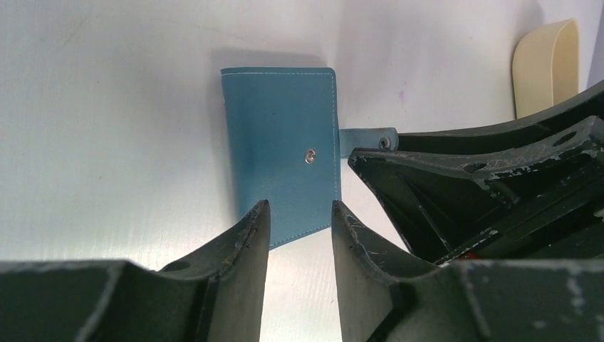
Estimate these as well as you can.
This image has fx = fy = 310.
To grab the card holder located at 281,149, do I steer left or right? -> Left
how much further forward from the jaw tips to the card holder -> 4.5 centimetres
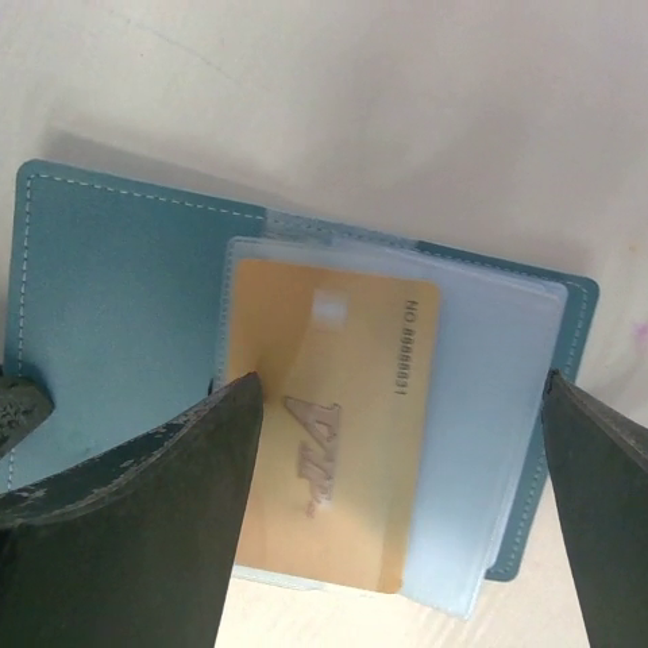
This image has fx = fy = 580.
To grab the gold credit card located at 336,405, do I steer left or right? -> Left
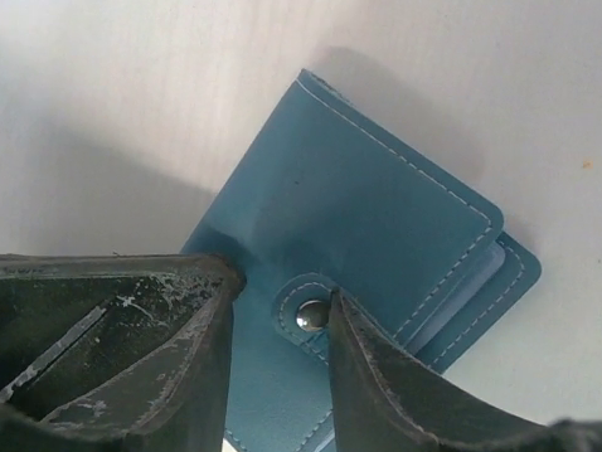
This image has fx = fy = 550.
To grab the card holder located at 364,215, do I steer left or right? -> Right
